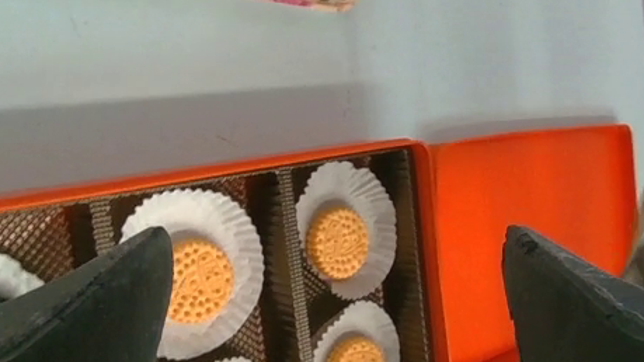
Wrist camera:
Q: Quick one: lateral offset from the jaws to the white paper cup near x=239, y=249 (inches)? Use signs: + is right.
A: -2.4
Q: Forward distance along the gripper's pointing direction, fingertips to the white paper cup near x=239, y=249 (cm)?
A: 11.3
